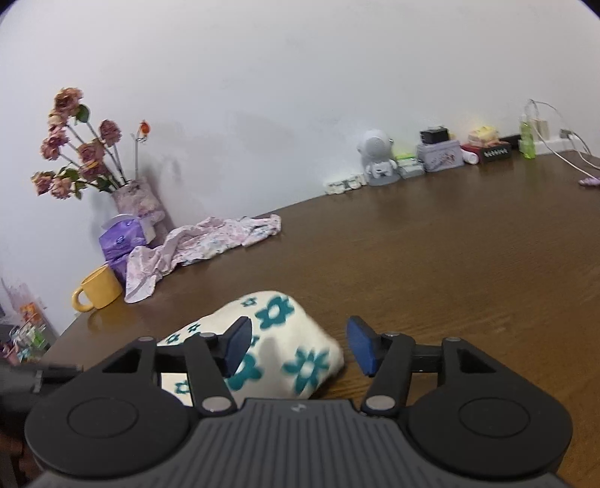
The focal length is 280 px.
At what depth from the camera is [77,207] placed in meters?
0.856

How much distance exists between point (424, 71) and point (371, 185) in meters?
0.352

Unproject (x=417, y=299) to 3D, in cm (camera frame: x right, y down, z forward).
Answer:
(11.2, 4.3, 24.8)

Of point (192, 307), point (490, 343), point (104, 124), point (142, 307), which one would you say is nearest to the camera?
point (490, 343)

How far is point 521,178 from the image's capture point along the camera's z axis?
39.0 centimetres

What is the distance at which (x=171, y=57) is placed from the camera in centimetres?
59.9

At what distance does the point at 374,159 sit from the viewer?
0.636 m

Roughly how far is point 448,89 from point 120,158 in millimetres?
1010

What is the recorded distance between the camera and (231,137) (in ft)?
2.303

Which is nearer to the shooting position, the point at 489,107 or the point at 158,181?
the point at 489,107

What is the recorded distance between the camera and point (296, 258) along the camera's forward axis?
1.405ft

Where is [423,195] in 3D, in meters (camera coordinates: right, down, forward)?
(0.233, -0.111, 0.484)

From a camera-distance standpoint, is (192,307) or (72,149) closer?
(192,307)

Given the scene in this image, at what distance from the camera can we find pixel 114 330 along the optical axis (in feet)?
1.391

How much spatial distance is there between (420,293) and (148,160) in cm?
84.2

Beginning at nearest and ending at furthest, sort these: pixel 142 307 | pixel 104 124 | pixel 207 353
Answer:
pixel 207 353, pixel 142 307, pixel 104 124

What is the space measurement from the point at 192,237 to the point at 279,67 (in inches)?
19.07

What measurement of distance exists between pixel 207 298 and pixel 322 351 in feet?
0.895

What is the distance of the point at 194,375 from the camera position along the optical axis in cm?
6.7

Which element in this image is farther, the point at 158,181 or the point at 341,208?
the point at 158,181

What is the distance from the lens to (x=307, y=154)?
703 millimetres

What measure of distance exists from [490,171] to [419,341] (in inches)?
19.10

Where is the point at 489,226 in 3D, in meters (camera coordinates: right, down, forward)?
(0.248, -0.037, 0.306)
